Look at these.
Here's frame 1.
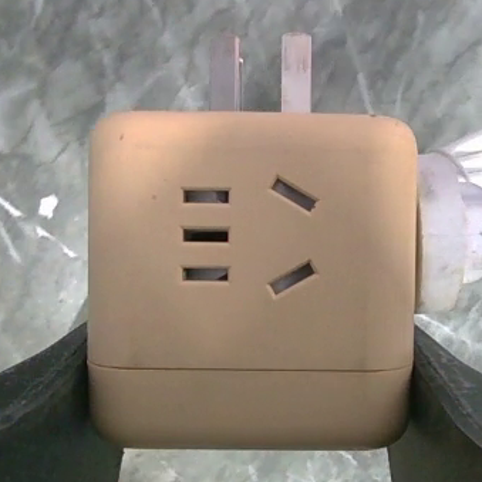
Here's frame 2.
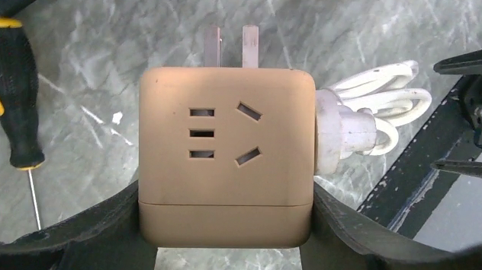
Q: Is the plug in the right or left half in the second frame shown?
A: Right.
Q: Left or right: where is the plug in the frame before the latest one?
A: Right.
